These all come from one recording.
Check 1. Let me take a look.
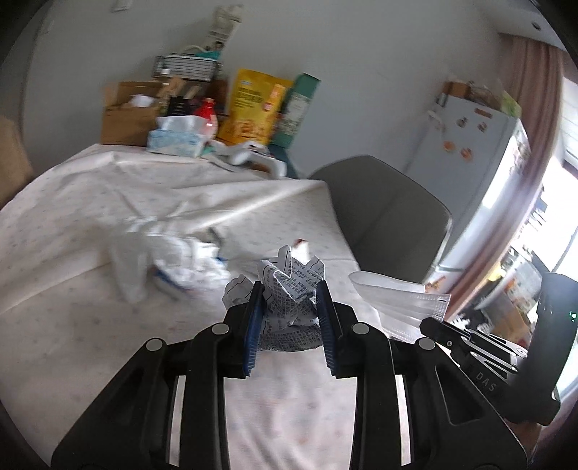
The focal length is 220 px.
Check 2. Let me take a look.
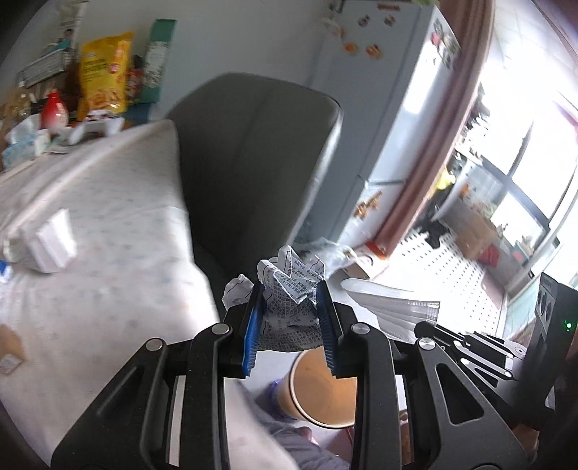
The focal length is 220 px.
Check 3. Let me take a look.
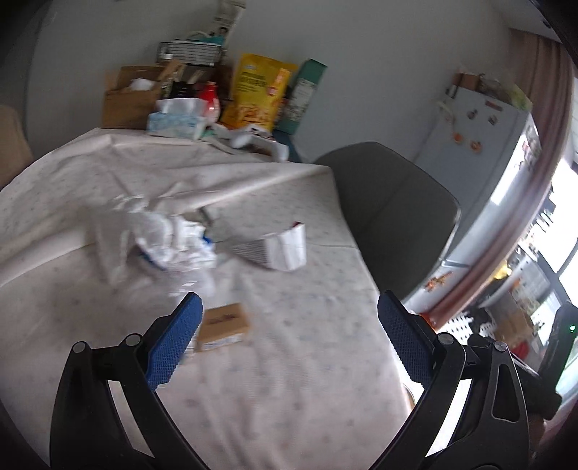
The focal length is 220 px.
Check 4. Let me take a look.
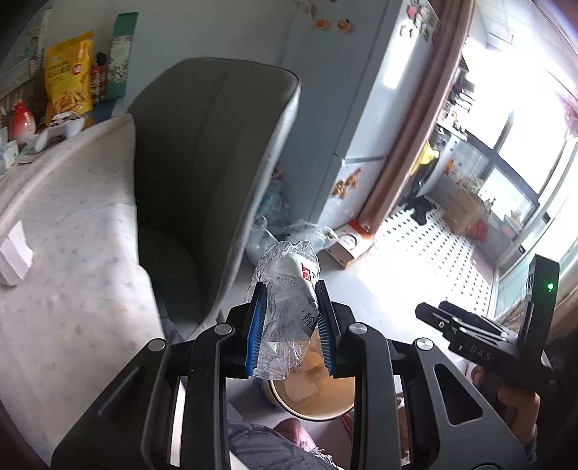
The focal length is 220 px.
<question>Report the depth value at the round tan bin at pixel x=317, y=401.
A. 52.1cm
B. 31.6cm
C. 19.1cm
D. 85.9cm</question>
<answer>A</answer>
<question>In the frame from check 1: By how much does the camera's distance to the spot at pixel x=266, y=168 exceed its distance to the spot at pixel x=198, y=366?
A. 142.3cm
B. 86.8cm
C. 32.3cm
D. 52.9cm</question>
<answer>D</answer>
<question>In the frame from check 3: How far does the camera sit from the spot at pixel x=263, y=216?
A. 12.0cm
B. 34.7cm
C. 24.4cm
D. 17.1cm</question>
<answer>B</answer>
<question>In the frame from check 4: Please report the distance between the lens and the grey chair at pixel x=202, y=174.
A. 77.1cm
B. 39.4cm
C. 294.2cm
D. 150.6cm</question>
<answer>B</answer>
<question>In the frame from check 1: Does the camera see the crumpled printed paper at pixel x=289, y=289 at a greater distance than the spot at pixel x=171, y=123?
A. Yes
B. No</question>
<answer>B</answer>
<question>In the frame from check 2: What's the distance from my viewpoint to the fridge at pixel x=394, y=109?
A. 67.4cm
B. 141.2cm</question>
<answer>A</answer>
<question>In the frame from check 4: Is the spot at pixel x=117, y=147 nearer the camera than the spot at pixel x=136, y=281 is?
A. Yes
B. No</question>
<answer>B</answer>
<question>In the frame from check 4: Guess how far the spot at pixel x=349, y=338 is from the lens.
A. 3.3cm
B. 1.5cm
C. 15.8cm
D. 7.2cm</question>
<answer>D</answer>
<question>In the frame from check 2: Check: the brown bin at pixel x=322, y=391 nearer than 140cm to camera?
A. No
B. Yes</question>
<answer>B</answer>
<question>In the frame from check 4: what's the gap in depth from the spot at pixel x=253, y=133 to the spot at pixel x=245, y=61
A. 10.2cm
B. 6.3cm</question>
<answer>B</answer>
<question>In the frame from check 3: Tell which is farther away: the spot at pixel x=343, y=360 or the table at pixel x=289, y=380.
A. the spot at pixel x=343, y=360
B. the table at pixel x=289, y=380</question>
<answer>A</answer>
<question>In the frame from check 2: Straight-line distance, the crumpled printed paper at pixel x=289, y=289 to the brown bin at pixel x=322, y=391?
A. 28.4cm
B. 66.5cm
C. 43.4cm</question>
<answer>B</answer>
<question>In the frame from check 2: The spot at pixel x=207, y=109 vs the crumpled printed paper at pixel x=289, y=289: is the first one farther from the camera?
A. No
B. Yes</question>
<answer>B</answer>
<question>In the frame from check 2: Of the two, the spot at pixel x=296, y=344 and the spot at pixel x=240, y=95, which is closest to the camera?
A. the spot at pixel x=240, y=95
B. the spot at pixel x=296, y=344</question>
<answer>B</answer>
